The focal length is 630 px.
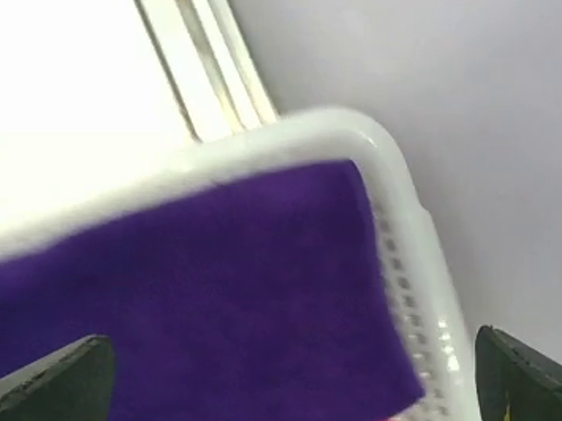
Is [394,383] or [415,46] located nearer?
[415,46]

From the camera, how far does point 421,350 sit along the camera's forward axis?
0.309 meters

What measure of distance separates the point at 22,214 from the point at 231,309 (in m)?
0.105

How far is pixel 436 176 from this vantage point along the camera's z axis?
285 millimetres

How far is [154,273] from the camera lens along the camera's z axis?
0.294 meters

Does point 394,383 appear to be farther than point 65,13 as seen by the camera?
No

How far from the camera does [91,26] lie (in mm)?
376

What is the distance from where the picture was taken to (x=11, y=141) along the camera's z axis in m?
0.361

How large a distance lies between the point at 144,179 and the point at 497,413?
19.3 centimetres

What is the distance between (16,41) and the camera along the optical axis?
0.365 m

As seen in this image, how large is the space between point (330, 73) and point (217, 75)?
94 mm

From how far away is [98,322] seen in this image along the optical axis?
0.293m

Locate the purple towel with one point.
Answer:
(122, 356)

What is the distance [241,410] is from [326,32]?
7.67 inches

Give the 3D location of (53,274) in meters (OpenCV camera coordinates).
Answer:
(-0.099, 0.028, 0.276)

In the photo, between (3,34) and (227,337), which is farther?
(3,34)

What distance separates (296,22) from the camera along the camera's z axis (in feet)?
1.109

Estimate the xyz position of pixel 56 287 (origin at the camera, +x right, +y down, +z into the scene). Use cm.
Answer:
(-9.9, 3.4, 27.9)
